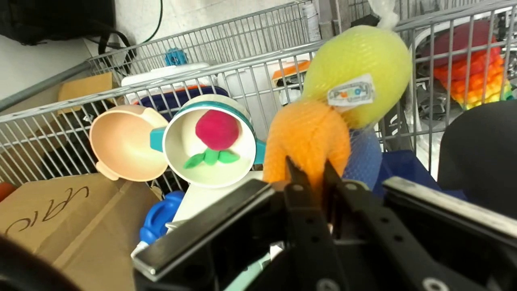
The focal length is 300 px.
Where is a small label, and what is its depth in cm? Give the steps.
Position in the image: (352, 93)
Endpoints: (328, 103), (374, 86)
Span in the image = √((374 - 328)² + (103 - 86)²) = 49 px
Real span ≈ 2.6 cm
Distance = focal length · real span / span in the image = 300 · 2.6 / 49 = 15.9 cm
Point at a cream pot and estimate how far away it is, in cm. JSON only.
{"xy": [189, 174], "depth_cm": 43.0}
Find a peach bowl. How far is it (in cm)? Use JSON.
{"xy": [125, 145], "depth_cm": 47.6}
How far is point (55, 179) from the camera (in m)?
0.552
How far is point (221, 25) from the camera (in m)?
1.024
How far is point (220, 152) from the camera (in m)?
0.449
